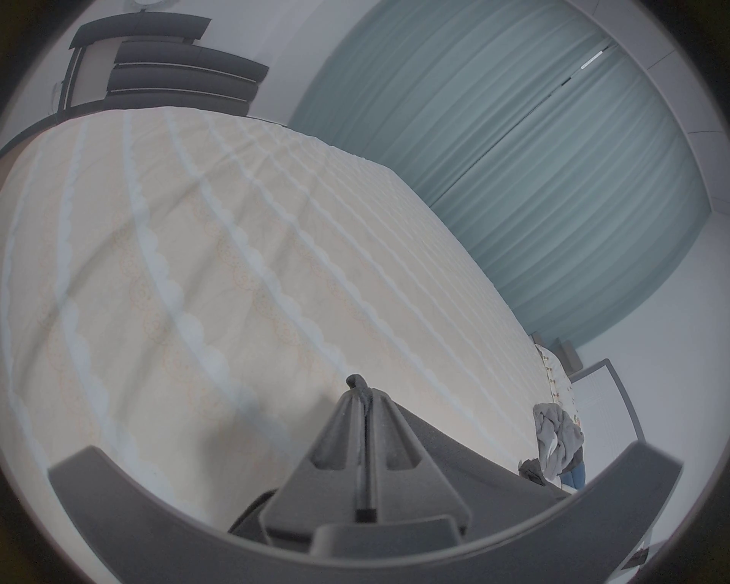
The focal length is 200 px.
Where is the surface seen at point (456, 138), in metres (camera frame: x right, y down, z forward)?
(0.649, -1.086, 1.086)

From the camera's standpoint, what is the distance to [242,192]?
198 mm

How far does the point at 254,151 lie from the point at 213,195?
0.559 ft

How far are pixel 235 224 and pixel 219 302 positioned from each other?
9.0 cm

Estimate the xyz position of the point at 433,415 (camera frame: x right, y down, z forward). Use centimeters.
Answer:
(7.8, 13.8, 19.3)

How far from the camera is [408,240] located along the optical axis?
0.45m

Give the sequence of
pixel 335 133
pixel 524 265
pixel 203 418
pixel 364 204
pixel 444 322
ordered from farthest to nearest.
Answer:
pixel 335 133 → pixel 524 265 → pixel 364 204 → pixel 444 322 → pixel 203 418

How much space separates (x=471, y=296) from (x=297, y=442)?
571 millimetres

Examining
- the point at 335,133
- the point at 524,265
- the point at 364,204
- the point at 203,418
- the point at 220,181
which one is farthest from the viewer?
the point at 335,133

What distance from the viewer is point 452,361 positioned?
27.8 cm

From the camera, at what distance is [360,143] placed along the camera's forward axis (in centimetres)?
144.9

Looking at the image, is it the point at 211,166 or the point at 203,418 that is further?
the point at 211,166

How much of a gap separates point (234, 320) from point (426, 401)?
0.21 metres

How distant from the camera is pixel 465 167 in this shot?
1139 mm

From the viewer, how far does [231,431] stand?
88 mm

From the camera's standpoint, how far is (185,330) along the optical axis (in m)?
0.10

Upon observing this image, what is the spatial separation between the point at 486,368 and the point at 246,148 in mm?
603

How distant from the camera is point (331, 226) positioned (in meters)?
0.28

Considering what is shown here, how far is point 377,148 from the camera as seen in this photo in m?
1.38

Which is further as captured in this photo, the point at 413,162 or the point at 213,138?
the point at 413,162

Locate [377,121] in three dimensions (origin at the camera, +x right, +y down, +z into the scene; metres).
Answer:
(0.106, -1.406, 1.298)

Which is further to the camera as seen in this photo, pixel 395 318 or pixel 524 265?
pixel 524 265

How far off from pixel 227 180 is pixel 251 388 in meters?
0.24
